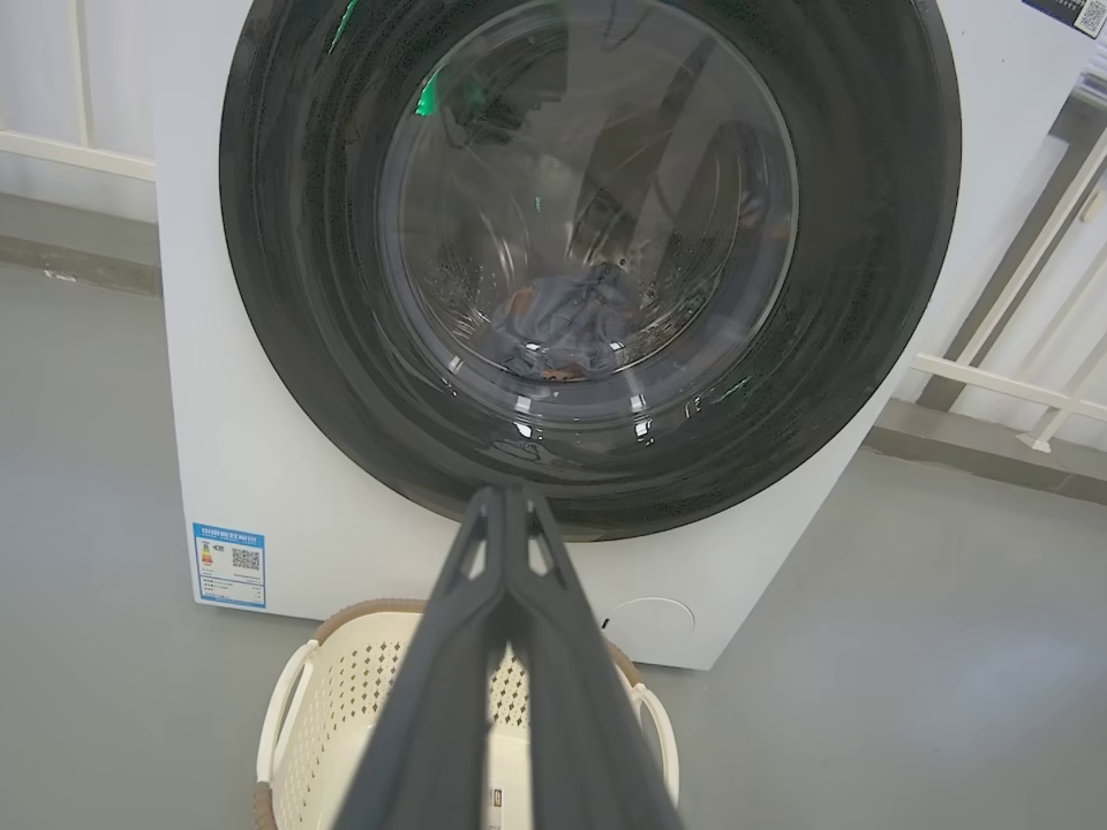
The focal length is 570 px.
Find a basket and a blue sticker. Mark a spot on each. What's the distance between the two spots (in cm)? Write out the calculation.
Basket: at (326, 701), depth ≈ 45.4 cm
Blue sticker: at (230, 549), depth ≈ 51.8 cm
Offset across the image ≈ 15.4 cm
Depth offset = 51.8 - 45.4 = 6.4 cm
Straight-line distance = √(offset across the image² + depth offset²) = √(15.4² + 6.4²) = 16.7 cm
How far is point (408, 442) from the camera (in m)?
0.424
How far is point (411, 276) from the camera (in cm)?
40.8
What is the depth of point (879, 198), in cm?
33.9
